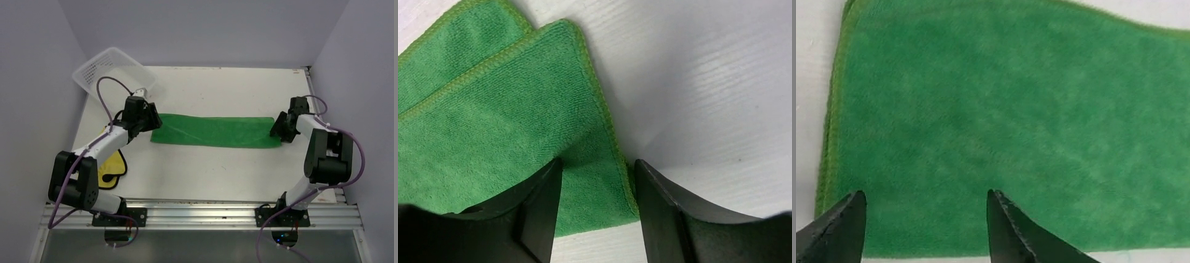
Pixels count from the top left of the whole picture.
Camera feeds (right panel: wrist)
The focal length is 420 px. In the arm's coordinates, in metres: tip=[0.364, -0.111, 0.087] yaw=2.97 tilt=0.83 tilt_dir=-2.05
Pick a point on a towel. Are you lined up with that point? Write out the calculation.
Towel: pixel (1050, 123)
Spot straight below the gripper: (888, 165)
Offset right in the picture: about 0.096 m
Offset up in the picture: about 0.021 m
Picture right, in the arm's axes = (cos(yaw), sin(yaw)) = (cos(2.97), sin(2.97)) = (-0.985, 0.171)
Picture up, in the arm's axes = (-sin(yaw), cos(yaw)) = (-0.171, -0.985)
Move = offset right * picture right + offset up * picture up = 0.096 * (-0.985, 0.171) + 0.021 * (-0.171, -0.985) = (-0.098, -0.004) m
New position = tip + move = (0.364, -0.111) + (-0.098, -0.004) = (0.266, -0.115) m
Distance to move = sqrt((-0.098)^2 + (-0.004)^2) = 0.098 m
Lined up (within 0.02 m)? 0.098 >= 0.02, so no
